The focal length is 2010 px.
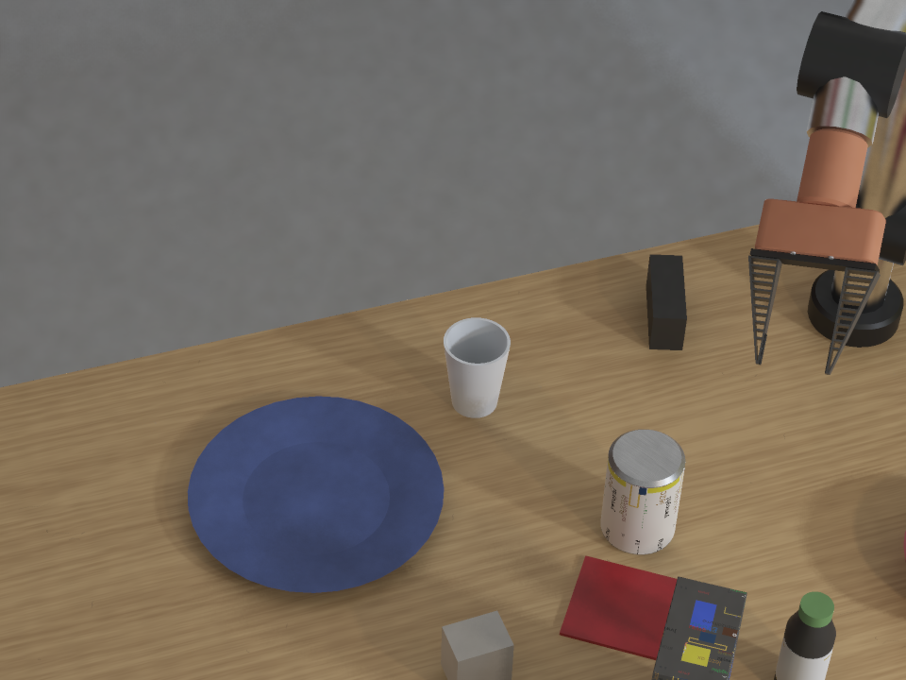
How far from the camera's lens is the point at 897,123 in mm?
1985

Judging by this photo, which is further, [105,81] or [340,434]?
[105,81]

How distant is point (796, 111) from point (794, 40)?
21.2 cm

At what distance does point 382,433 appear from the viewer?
206.4 cm

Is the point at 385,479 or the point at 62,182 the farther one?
the point at 62,182

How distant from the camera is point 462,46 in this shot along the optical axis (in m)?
3.712

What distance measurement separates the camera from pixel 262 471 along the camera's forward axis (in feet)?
6.672

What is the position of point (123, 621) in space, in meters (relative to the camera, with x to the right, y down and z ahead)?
(-0.313, 0.267, 1.905)

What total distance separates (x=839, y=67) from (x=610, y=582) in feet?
1.773

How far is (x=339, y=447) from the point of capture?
2.059 meters

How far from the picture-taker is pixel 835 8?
3819 millimetres

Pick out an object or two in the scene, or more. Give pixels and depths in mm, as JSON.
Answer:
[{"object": "cup", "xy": [476, 365], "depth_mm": 2025}, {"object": "plate", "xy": [315, 494], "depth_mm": 2014}]

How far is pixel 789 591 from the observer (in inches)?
76.60

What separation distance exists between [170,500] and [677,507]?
50.5cm

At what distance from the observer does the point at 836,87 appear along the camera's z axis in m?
1.768

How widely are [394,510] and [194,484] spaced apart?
0.201 meters

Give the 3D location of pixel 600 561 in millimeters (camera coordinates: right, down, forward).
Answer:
(144, 216, 1962)
